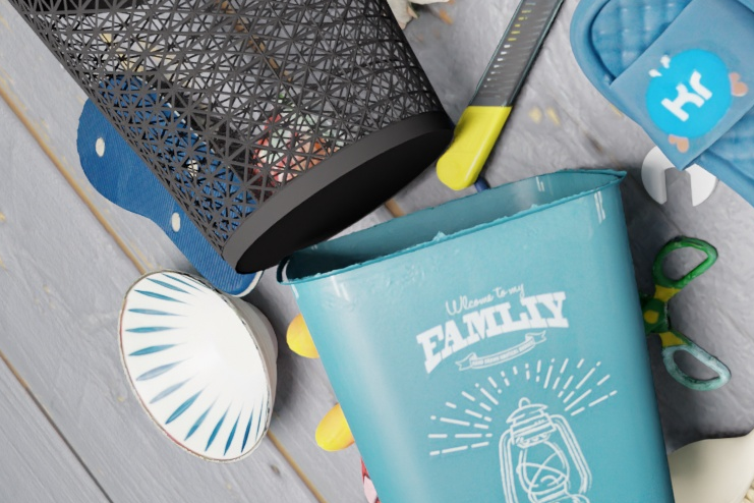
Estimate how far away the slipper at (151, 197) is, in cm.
77.4
